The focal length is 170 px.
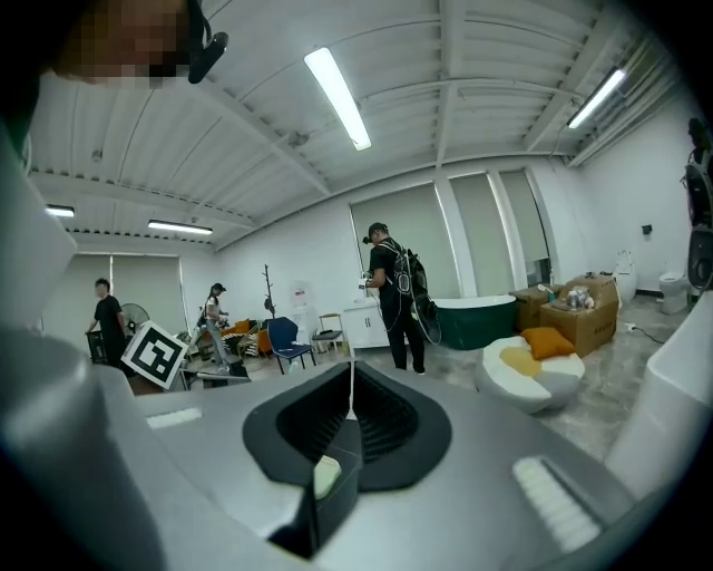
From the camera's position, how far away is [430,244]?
2.555 m

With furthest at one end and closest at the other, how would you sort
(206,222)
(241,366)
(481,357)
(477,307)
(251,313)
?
(251,313) → (206,222) → (477,307) → (481,357) → (241,366)

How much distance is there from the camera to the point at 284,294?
10.806ft

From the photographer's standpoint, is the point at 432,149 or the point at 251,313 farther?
the point at 251,313

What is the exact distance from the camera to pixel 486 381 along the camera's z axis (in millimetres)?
963

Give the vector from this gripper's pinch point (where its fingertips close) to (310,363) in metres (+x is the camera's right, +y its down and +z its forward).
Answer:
(-0.622, 1.242, 2.288)

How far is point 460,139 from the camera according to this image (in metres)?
1.826

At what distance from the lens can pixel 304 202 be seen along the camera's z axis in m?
2.868

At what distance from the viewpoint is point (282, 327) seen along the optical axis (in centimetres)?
211.8

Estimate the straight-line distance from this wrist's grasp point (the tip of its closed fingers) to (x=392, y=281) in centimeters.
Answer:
136.5

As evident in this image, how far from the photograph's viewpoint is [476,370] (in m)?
1.177

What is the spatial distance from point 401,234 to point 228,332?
13.744 feet

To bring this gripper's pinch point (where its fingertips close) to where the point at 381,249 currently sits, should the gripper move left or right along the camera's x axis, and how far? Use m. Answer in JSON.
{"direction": "right", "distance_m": 0.271}

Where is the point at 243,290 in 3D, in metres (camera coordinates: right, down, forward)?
(-2.615, 0.286, 3.685)

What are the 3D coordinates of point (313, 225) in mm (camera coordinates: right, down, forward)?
(-715, -1008, 3090)

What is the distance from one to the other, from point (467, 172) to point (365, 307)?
2.744 meters

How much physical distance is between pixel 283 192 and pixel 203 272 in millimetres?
3195

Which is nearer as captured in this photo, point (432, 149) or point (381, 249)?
point (381, 249)

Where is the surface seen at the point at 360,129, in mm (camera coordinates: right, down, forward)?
(90, -1451, 1326)

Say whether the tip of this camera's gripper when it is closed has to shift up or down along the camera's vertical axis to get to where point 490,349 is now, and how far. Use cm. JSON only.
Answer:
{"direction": "down", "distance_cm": 61.1}

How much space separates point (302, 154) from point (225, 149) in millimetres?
962

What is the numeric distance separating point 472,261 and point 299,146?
2963 millimetres

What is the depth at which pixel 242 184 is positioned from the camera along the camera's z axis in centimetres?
211.0

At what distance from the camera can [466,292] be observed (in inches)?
88.29

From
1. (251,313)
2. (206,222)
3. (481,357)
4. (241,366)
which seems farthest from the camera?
(251,313)

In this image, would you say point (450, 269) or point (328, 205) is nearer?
point (450, 269)

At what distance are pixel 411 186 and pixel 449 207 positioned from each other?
72.7 centimetres
